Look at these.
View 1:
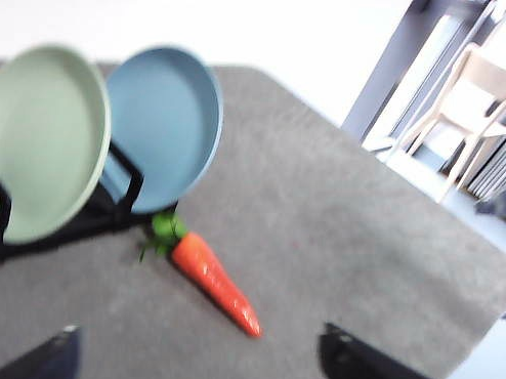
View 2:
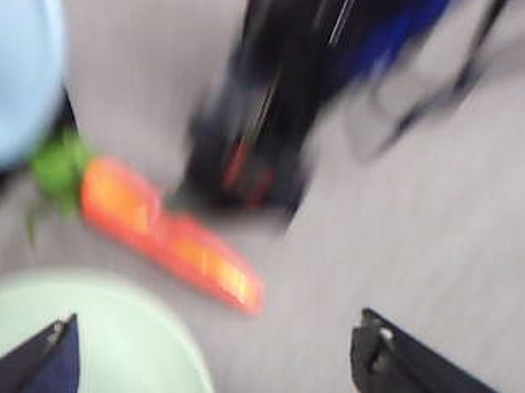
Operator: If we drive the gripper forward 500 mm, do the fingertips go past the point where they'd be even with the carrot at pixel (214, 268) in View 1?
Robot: yes
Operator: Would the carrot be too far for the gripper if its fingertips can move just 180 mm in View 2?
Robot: yes
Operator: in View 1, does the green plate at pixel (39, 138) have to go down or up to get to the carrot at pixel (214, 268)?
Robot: down
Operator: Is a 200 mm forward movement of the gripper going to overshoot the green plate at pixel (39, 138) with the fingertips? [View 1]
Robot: no
